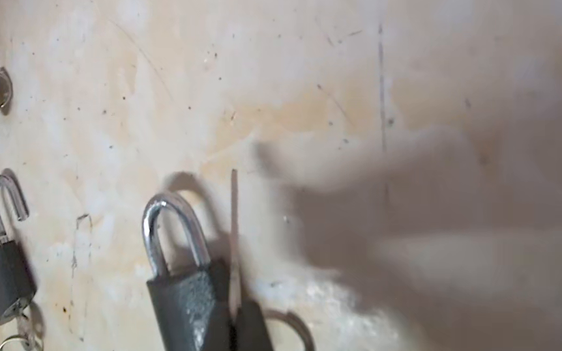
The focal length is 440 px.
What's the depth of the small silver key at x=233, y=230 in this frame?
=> 12.2 cm.
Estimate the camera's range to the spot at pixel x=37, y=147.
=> 19.2 cm.
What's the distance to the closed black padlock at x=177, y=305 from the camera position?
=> 13.5 cm.
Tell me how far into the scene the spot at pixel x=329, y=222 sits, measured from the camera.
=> 11.2 cm.
